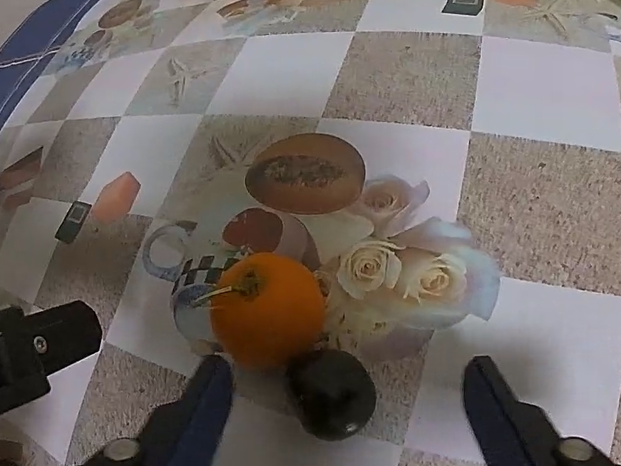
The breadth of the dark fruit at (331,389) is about 2 cm.
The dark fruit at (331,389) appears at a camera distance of 12 cm.
